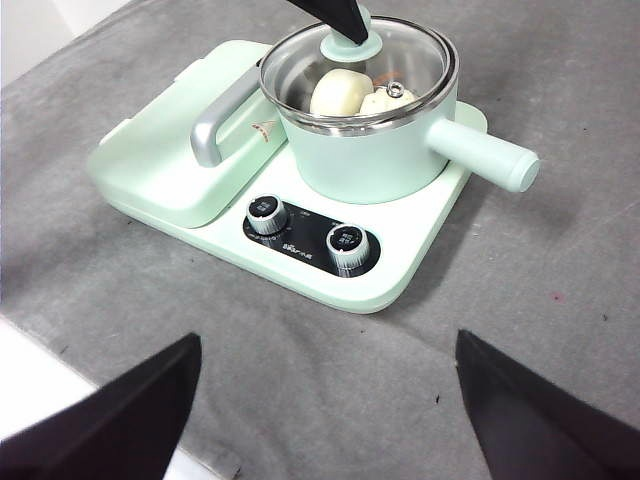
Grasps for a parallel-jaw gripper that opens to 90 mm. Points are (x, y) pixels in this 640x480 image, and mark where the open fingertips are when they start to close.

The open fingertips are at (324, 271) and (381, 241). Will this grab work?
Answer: Yes

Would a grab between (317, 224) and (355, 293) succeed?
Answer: No

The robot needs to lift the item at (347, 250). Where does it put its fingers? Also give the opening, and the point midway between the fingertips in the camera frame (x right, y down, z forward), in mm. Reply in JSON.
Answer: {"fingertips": [[317, 257], [383, 242]], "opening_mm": 55, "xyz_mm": [18, 9, 370]}

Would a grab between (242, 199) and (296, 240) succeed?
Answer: Yes

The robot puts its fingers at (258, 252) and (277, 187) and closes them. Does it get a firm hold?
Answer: No

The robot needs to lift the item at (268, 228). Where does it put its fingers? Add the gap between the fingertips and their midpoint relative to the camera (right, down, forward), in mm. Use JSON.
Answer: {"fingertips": [[250, 195], [288, 244]], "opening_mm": 75, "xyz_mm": [-54, -18, 405]}

